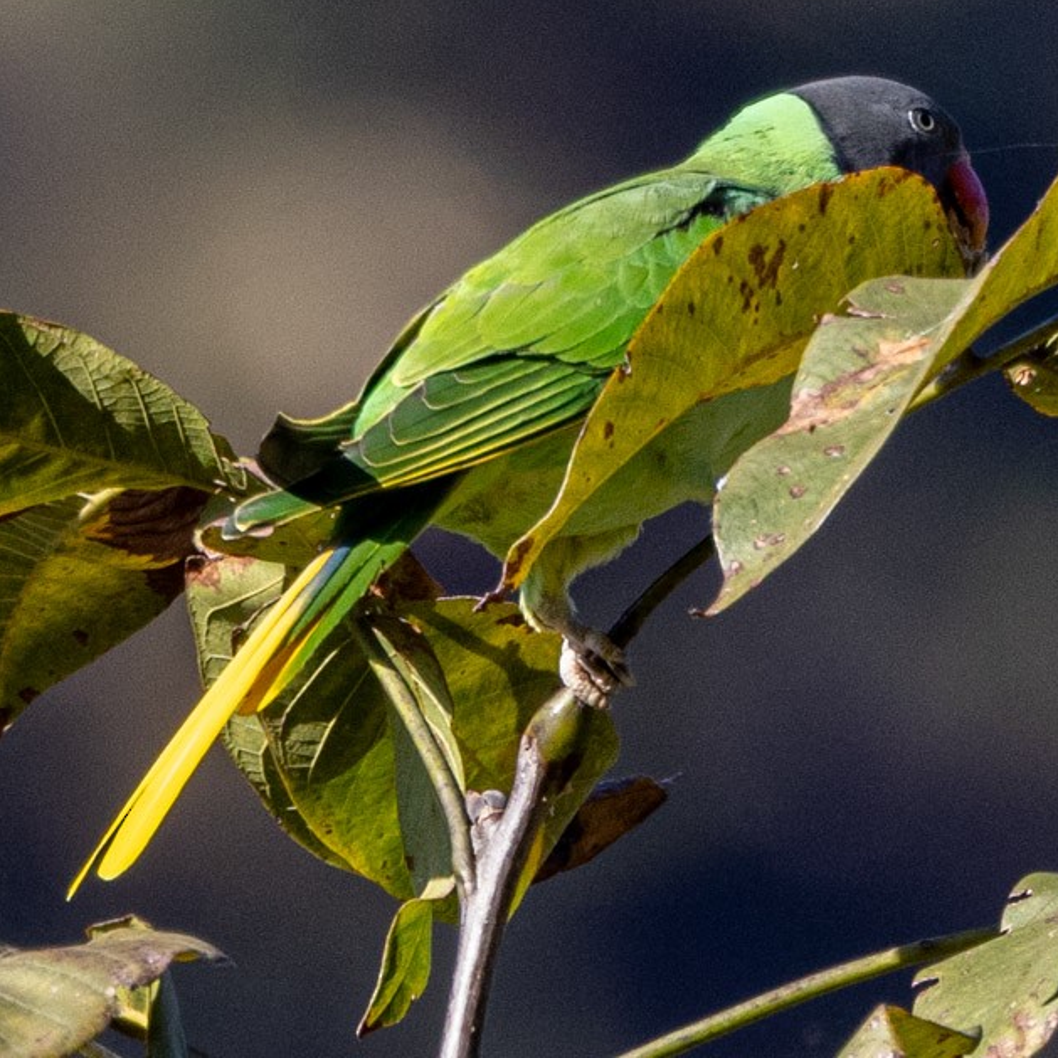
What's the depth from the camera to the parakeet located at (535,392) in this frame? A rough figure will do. approx. 0.77 m
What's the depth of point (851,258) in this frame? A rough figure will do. approx. 0.58 m
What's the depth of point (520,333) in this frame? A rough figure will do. approx. 0.79 m
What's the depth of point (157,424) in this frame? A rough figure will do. approx. 0.63 m
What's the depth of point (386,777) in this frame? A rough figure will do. approx. 0.70 m
